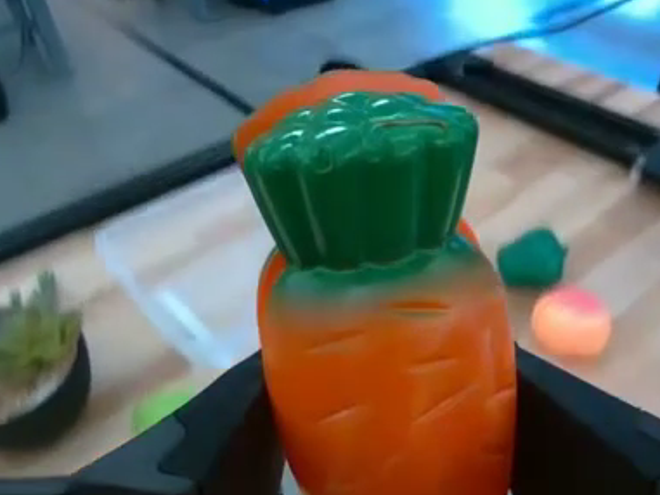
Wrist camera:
The toy carrot at (383, 319) appears at a camera distance of 0.07 m.
The camera is separated from pixel (70, 77) by 2.88 m.
The z-distance from the camera to pixel (555, 45) is 2.98 m.
The camera is separated from pixel (636, 21) by 3.15 m.
The distance between the lens and pixel (231, 469) is 0.07 m.
